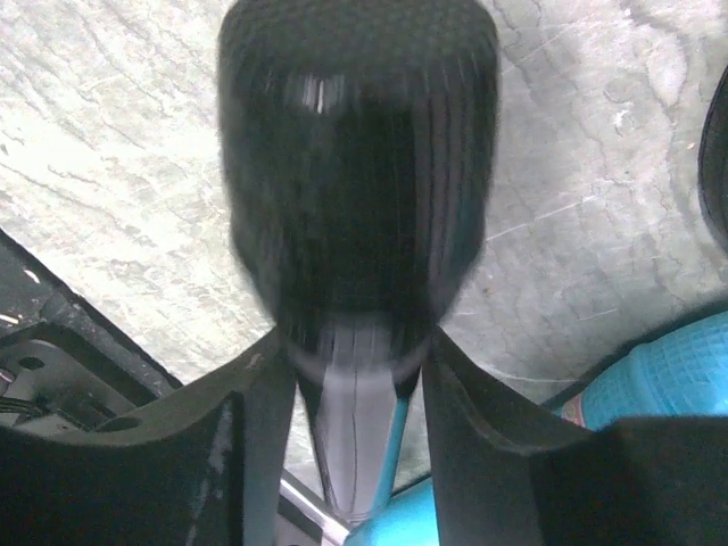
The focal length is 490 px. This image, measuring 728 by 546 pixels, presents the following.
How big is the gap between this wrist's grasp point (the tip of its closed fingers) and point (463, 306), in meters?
0.039

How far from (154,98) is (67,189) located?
0.044 m

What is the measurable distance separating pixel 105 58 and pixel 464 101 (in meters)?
0.087

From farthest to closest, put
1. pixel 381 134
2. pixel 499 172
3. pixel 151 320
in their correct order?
1. pixel 151 320
2. pixel 499 172
3. pixel 381 134

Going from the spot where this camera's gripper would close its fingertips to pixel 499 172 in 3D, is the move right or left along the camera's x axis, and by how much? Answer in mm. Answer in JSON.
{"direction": "right", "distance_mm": 38}

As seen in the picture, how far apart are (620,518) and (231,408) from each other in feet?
0.215

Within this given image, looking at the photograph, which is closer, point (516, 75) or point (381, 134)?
point (381, 134)

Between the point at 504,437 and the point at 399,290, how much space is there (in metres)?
0.049

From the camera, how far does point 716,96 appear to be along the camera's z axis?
0.367ft

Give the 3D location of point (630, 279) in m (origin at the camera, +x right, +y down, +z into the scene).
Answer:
(0.083, 0.002, 0.150)

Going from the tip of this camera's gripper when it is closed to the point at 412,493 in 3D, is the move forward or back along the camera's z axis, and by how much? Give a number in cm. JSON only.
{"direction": "forward", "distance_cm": 7.8}

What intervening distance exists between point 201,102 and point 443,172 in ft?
0.218

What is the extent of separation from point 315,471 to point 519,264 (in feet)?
0.522

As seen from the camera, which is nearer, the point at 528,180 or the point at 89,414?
the point at 528,180

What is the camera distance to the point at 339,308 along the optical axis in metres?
0.109

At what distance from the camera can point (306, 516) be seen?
0.911 ft

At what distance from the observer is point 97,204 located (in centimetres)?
14.8

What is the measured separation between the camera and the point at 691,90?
112 mm

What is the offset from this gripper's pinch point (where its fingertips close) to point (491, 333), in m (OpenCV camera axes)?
(0.047, 0.003, 0.022)

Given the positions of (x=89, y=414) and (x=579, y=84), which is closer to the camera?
(x=579, y=84)

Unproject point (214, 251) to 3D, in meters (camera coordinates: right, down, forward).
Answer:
(-0.047, -0.007, 0.156)

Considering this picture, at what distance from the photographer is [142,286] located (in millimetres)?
169

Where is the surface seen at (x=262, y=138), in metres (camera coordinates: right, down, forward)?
(-0.019, -0.025, 0.092)

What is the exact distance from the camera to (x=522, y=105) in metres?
0.118

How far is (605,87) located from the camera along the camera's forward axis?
113 mm

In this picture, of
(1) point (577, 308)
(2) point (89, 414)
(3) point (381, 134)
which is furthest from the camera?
(2) point (89, 414)

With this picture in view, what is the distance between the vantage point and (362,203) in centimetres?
9.4
